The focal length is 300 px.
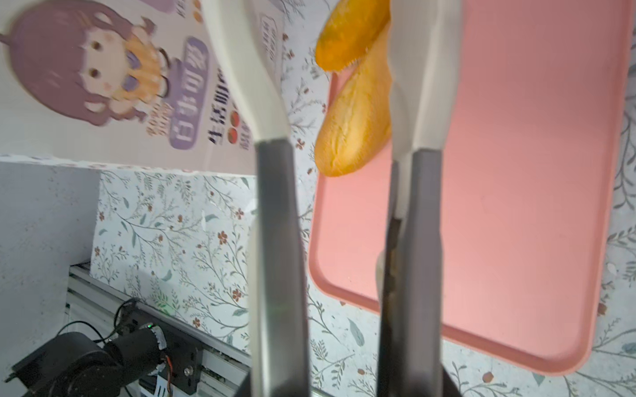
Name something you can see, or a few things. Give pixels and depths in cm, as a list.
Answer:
- oval bun [354,17]: 27.9 cm
- long loaf [356,119]: 28.2 cm
- pink tray [525,142]: 24.5 cm

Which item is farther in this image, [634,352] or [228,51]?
[634,352]

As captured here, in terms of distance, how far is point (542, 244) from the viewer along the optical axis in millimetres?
242

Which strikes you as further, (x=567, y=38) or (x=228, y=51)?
(x=567, y=38)

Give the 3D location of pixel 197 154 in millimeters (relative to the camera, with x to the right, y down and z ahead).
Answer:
(-112, -41, 292)

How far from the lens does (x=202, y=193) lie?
480mm

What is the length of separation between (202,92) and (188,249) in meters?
0.283

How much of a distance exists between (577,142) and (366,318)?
0.843ft

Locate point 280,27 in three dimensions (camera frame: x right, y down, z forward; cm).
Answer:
(-4.9, -21.7, 39.1)

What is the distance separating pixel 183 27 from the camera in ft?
0.855

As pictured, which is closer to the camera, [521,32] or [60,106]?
[60,106]

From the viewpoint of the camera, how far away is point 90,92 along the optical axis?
0.214m

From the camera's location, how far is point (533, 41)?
0.782 feet

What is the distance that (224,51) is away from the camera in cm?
6.2

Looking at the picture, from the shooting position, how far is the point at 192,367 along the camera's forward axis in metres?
0.470

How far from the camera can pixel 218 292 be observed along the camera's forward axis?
1.505 feet

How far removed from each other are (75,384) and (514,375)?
1.569ft

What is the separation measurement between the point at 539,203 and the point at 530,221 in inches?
0.64
